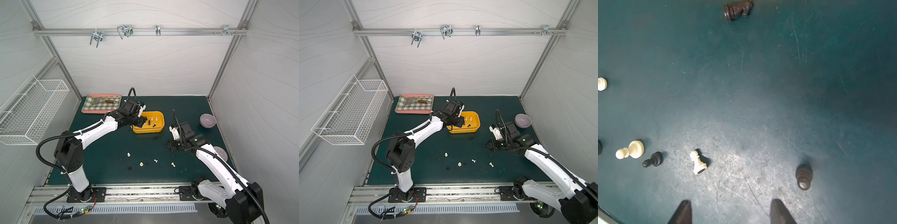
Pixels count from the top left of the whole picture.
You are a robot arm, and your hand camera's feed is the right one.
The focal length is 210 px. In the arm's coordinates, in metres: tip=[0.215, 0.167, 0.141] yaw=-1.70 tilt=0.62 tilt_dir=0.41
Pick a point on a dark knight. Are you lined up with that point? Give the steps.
Dark knight: pixel (738, 9)
Where the gripper would land if it went straight down: (768, 155)
Error right in the picture ≈ -0.030 m
Error up in the picture ≈ 0.149 m
Picture right, in the arm's axes = (cos(yaw), sin(yaw)) = (cos(-1.70), sin(-1.70)) = (-0.129, -0.992)
Picture up, in the arm's axes = (-sin(yaw), cos(yaw)) = (0.992, -0.129)
Move = error right × picture right + error up × picture up = -0.030 × (-0.129, -0.992) + 0.149 × (0.992, -0.129) = (0.152, 0.011) m
Target = tip + move = (0.215, 0.167) + (0.152, 0.011) = (0.367, 0.178) m
Length of the move = √(0.152² + 0.011²) = 0.152 m
Lined up (within 0.02 m)? 0.152 ≥ 0.02, so no
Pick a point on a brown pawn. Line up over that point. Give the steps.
Brown pawn: pixel (804, 176)
Where the gripper would land if it went straight down: (768, 155)
Error right in the picture ≈ 0.036 m
Error up in the picture ≈ -0.011 m
Picture right, in the arm's axes = (cos(yaw), sin(yaw)) = (cos(-1.70), sin(-1.70)) = (-0.129, -0.992)
Picture up, in the arm's axes = (-sin(yaw), cos(yaw)) = (0.992, -0.129)
Move = error right × picture right + error up × picture up = 0.036 × (-0.129, -0.992) + (-0.011) × (0.992, -0.129) = (-0.016, -0.034) m
Target = tip + move = (0.215, 0.167) + (-0.016, -0.034) = (0.199, 0.133) m
Length of the move = √((-0.016)² + (-0.034)²) = 0.038 m
Lined up already (within 0.02 m)? 0.038 ≥ 0.02, so no
